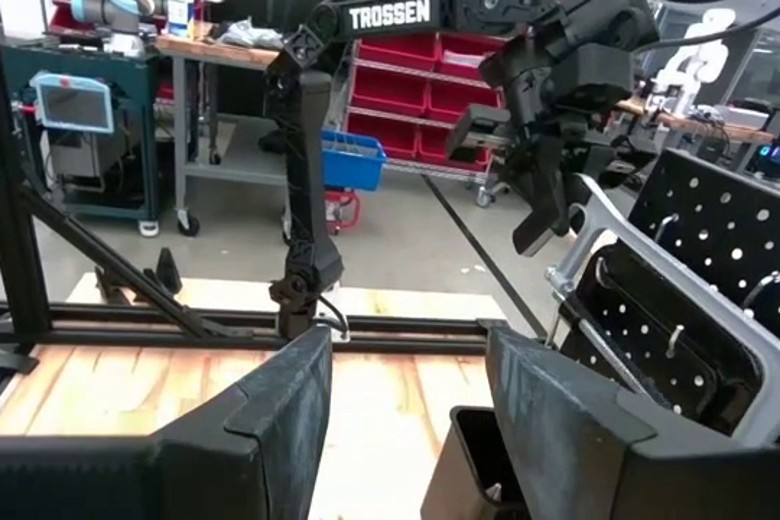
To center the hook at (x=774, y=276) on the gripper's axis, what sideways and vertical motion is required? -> Right: 21.5 centimetres, down: 4.1 centimetres.
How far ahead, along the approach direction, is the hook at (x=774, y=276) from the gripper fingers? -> Approx. 14.0 centimetres.
